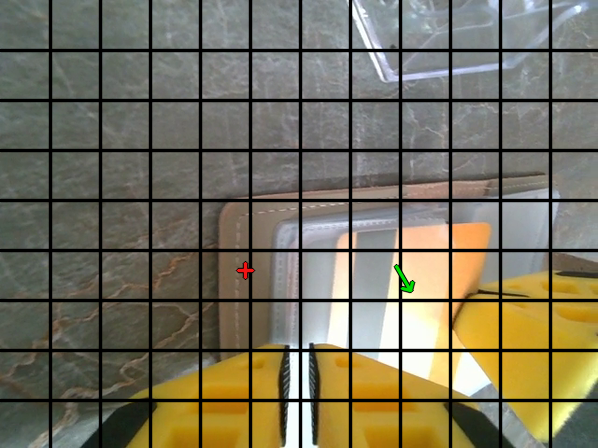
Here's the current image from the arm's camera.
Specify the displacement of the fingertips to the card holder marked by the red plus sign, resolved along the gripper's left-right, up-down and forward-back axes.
13 millimetres to the left / 22 millimetres up / 8 millimetres forward
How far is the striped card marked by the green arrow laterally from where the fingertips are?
34 millimetres to the right
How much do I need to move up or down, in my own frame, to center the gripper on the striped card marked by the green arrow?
5 millimetres up
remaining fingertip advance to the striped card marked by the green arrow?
23 millimetres
